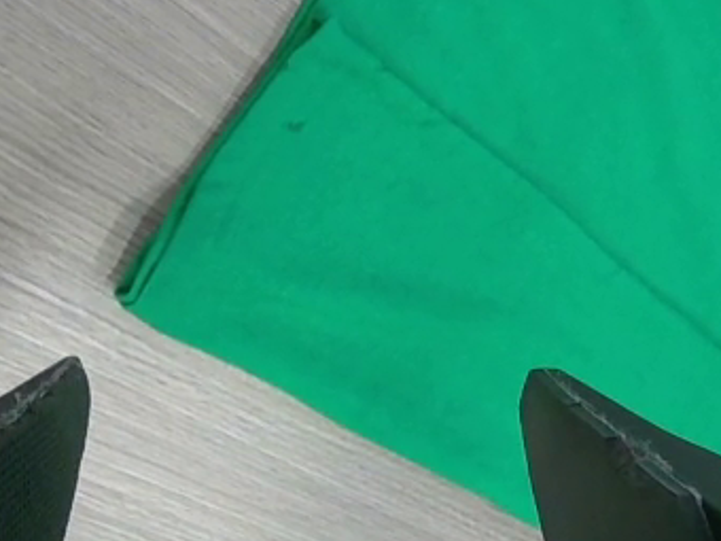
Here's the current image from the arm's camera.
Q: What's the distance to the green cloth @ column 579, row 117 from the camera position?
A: roughly 36.1 centimetres
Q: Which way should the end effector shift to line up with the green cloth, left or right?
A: right
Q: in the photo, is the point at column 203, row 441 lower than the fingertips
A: yes
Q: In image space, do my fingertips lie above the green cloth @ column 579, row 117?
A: no
